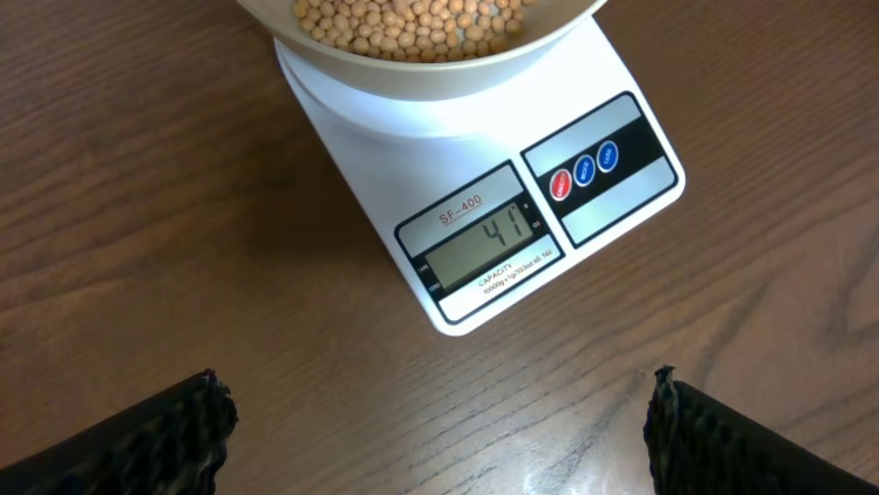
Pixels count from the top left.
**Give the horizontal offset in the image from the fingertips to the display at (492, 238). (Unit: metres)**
0.024 metres to the right

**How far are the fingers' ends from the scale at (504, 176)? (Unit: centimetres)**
14.3 centimetres

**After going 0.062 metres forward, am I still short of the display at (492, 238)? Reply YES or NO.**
YES

